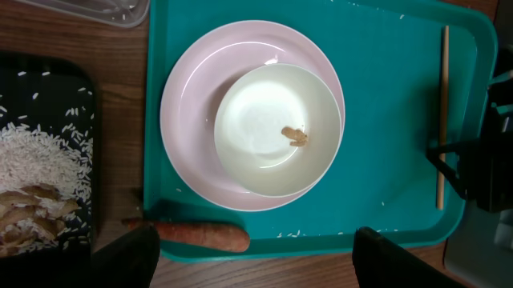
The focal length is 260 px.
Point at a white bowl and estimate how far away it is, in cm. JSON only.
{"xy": [278, 98], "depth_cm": 26.9}
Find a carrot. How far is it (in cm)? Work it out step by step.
Position in the image: (223, 237)
Edges: (123, 220), (249, 241)
Apparent size = √((249 - 123)² + (241 - 220)²) = 128 px
True size ≈ 12.3 cm
Depth = focal length × true size / apparent size = 260 × 12.3 / 128 = 25.0 cm
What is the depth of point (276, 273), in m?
0.32
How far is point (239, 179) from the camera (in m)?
0.24
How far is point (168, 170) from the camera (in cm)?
25.9
